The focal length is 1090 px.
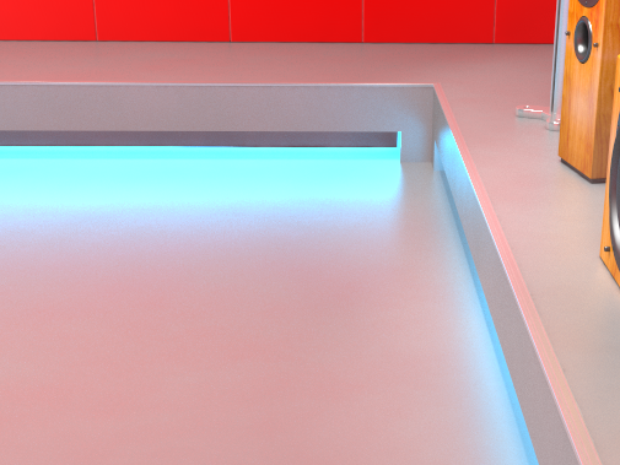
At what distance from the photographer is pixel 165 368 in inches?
82.2

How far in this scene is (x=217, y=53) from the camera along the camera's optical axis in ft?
13.0

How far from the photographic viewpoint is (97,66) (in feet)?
12.2

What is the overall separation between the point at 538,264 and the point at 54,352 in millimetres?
959

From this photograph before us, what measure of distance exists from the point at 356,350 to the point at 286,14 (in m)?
2.26

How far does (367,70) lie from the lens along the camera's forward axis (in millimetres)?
3640

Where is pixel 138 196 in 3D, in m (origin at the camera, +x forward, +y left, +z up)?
(3.16, 0.49, 0.10)

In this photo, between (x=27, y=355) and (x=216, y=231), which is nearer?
(x=27, y=355)

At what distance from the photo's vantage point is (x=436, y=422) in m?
1.86

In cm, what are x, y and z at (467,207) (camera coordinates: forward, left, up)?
(247, -36, 6)

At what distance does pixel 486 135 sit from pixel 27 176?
56.4 inches

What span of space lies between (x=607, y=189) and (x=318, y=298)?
77cm

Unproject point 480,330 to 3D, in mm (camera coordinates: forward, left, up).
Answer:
(2233, -354, -204)

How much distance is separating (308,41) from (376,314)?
2.07m

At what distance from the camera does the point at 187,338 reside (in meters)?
2.22

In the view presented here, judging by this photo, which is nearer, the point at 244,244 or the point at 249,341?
the point at 249,341

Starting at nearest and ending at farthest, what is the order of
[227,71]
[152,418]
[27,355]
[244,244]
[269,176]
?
[152,418], [27,355], [244,244], [269,176], [227,71]

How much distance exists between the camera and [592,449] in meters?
1.28

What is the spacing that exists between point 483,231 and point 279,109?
4.60 ft

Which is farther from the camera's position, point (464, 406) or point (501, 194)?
point (501, 194)

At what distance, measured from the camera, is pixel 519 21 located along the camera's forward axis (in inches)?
163

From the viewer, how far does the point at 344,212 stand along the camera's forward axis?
9.84ft

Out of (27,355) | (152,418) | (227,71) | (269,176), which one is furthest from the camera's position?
(227,71)
